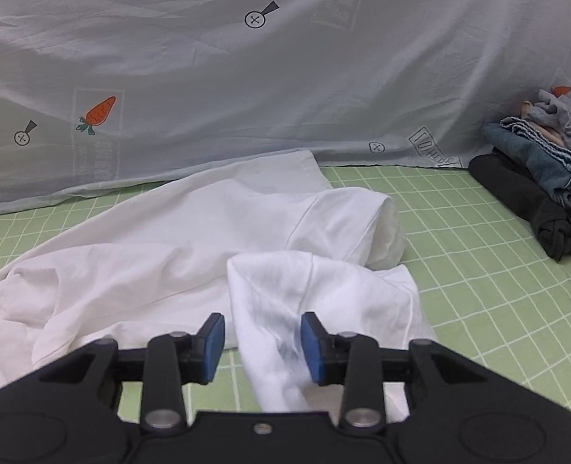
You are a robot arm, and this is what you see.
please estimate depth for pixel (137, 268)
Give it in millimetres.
about 303 millimetres
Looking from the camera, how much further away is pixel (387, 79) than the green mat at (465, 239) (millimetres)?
about 79 millimetres
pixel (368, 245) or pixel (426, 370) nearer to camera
pixel (426, 370)
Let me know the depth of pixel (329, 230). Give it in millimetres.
about 333 millimetres
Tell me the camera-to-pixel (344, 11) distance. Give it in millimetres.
about 424 millimetres
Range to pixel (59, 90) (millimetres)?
about 386 millimetres
